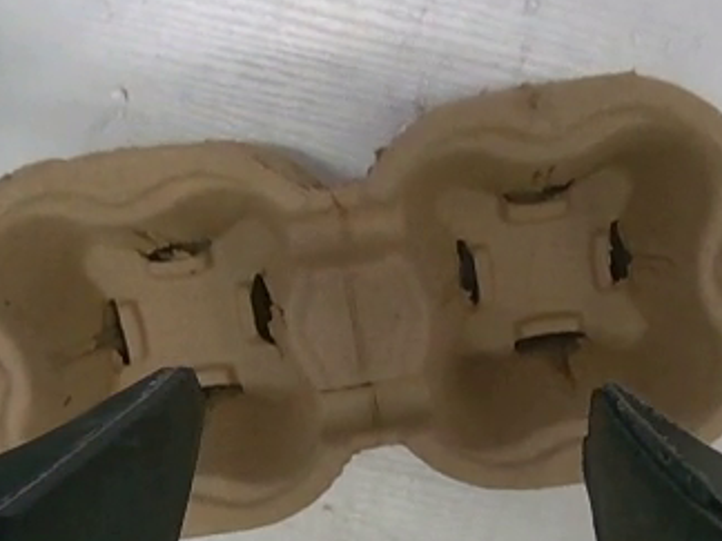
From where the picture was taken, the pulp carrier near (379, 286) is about 22.7 cm away.
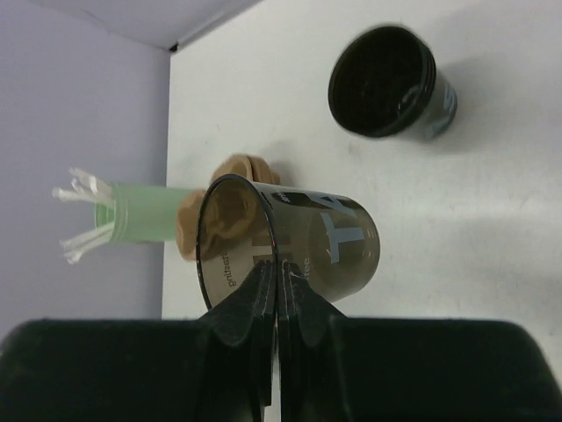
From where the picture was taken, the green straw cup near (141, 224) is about 59.2 cm away.
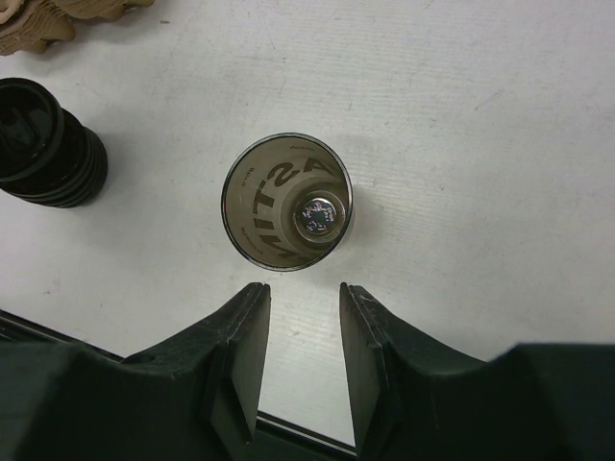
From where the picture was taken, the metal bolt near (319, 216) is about 32.8 cm away.
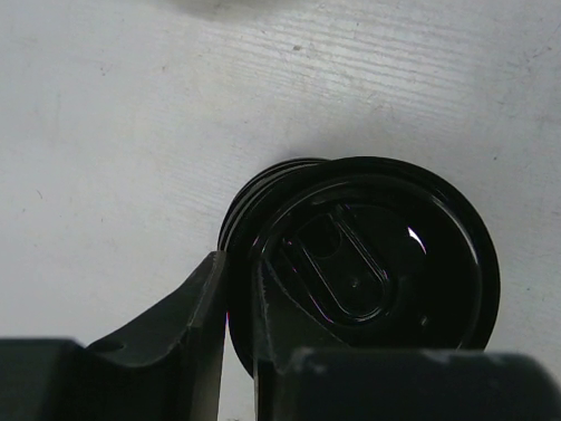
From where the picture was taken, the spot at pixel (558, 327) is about 23.6 cm away.
